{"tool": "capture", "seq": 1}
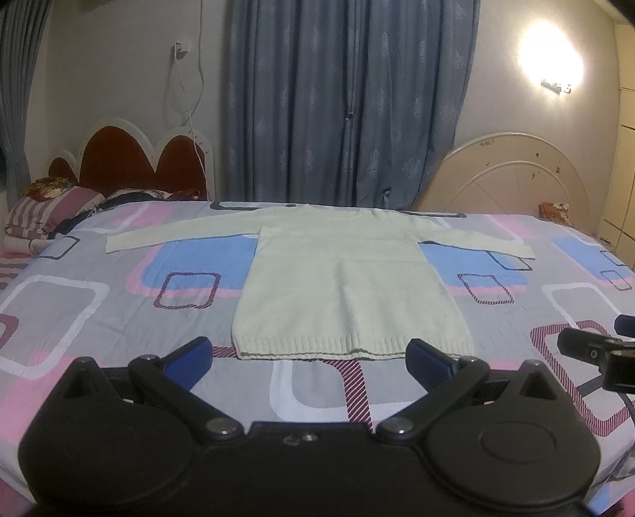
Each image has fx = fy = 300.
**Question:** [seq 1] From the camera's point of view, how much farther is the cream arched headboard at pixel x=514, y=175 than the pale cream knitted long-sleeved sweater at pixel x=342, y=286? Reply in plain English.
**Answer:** Approximately 1.21 m.

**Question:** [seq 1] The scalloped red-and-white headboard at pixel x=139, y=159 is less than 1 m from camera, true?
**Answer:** No

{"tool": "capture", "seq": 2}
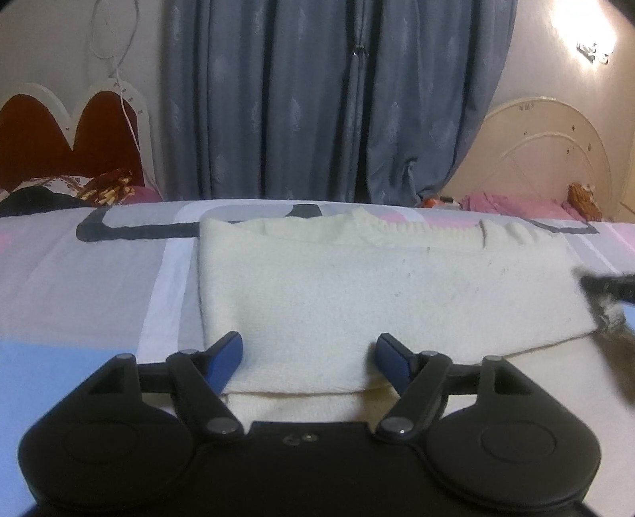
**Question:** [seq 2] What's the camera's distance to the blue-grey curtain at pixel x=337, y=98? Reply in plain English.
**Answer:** Approximately 1.03 m.

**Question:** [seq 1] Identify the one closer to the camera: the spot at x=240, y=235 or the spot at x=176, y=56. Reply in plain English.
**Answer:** The spot at x=240, y=235 sits closer.

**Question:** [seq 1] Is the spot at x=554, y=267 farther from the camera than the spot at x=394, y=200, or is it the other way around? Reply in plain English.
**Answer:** The spot at x=394, y=200 sits farther back.

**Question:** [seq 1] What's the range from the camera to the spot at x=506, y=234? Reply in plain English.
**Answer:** It's 0.78 m away.

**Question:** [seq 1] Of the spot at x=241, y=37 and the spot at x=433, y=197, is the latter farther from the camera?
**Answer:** Yes

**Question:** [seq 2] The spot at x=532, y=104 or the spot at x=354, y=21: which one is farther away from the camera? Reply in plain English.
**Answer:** The farther one is the spot at x=532, y=104.

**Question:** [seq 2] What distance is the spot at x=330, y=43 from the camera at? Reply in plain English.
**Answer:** I'd say 0.90 m.

